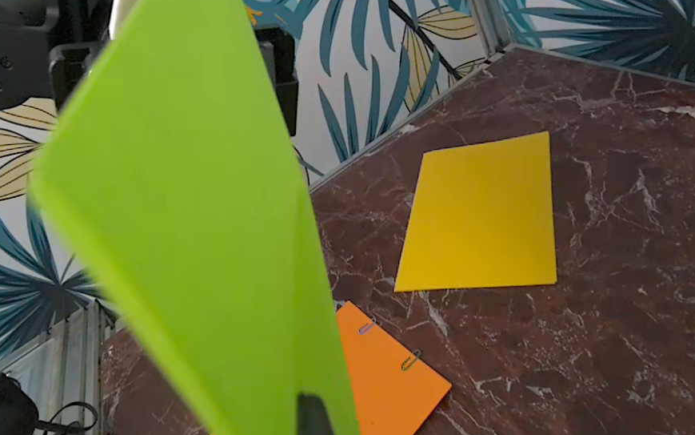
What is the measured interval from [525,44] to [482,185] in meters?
0.331

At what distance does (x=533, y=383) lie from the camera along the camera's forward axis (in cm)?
44.7

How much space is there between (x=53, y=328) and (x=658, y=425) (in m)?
0.731

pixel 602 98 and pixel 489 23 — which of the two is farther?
pixel 489 23

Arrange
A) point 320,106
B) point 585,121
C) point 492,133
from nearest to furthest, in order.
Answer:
point 585,121, point 492,133, point 320,106

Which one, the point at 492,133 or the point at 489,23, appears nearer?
the point at 492,133

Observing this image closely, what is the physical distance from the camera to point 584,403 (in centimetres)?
42.3

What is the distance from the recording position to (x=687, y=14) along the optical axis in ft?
1.913

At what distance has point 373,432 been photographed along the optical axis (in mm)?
467

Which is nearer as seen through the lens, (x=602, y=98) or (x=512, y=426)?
(x=512, y=426)

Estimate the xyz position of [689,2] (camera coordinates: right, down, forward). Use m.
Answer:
(0.351, -0.211, 0.572)

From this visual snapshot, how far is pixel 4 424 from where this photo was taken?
1.474 ft

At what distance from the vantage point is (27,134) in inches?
25.67

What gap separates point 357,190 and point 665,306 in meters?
0.366

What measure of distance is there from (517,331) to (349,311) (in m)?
0.164

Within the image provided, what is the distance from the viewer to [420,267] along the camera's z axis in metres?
0.575

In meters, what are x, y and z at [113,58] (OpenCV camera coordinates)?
(-0.026, -0.017, 0.057)

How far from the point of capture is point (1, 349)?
0.764 m

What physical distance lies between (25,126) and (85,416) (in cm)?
33.5

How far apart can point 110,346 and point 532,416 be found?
0.505 m

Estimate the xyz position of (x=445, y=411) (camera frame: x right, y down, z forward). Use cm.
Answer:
(7.2, 13.4, 45.9)

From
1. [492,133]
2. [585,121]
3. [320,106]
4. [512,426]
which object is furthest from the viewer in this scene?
[320,106]

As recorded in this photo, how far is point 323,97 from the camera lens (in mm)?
810
